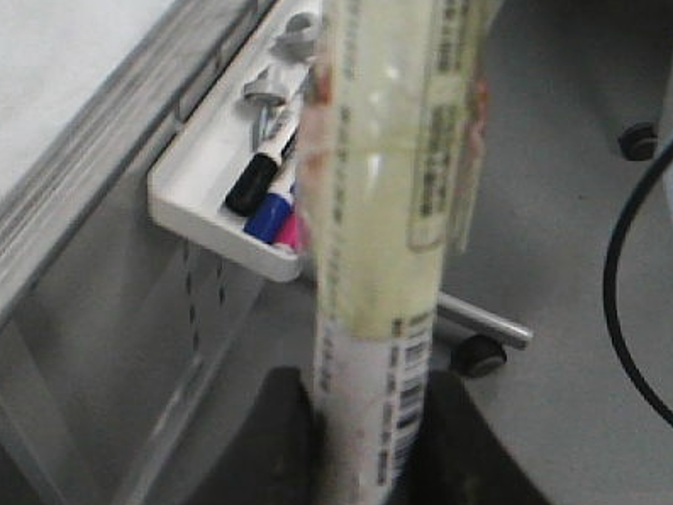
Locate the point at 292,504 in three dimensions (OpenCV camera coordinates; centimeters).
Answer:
(-0.4, 2.4, 8.3)

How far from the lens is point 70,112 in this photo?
233mm

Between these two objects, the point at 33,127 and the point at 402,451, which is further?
the point at 33,127

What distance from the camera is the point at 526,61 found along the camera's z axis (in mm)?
1513

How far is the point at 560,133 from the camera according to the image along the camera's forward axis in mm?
1433

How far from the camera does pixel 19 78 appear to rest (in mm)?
221

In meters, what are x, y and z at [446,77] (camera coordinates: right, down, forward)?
(0.011, -0.017, 0.081)

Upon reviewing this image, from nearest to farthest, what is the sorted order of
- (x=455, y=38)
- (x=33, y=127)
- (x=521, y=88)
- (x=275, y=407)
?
(x=455, y=38) → (x=275, y=407) → (x=33, y=127) → (x=521, y=88)

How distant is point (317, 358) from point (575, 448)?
3.657ft

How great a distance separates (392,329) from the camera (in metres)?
0.094

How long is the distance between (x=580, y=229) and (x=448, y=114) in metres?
1.303

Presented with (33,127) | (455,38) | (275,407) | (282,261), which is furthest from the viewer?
(282,261)

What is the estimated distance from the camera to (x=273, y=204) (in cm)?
41.8

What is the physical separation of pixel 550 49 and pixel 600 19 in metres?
0.149

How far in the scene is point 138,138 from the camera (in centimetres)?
24.5

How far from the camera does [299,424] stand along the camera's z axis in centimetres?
9.8

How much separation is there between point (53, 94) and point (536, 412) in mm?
1028

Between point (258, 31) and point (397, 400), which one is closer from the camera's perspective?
point (397, 400)

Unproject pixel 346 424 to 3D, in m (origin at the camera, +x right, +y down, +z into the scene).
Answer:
(0.001, 0.020, 0.100)

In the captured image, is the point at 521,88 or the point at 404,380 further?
the point at 521,88

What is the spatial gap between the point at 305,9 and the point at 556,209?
0.938 meters

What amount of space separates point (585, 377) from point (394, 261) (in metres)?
1.173

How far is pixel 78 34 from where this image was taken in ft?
0.771
